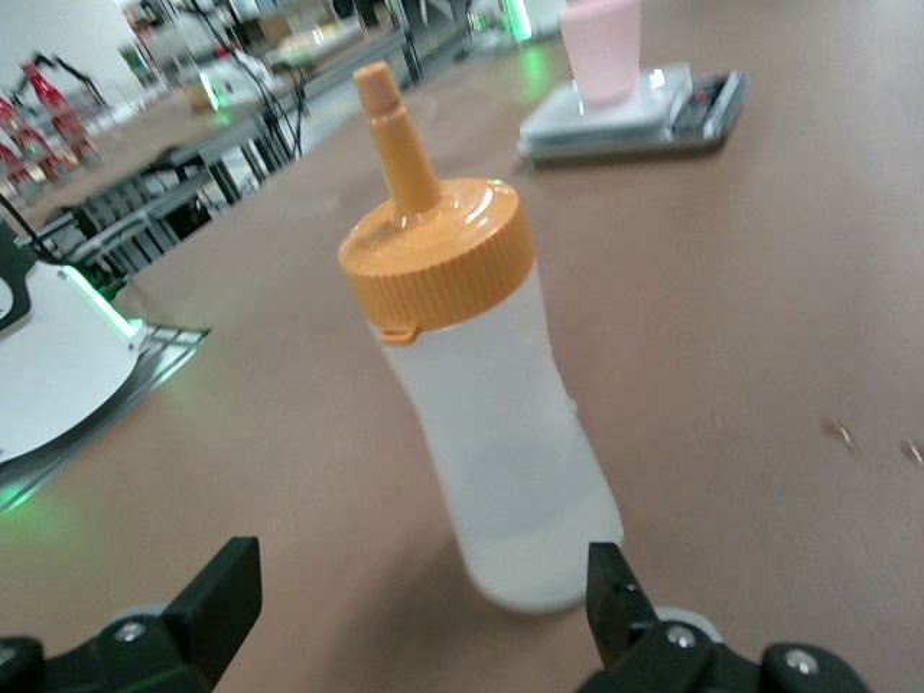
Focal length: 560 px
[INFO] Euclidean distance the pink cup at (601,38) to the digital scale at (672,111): 9.5 centimeters
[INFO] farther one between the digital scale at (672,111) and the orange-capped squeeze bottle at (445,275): the digital scale
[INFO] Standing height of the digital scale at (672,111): 3.6 centimeters
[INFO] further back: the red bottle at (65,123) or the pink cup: the red bottle
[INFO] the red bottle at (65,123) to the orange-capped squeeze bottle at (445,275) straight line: 174.9 centimeters
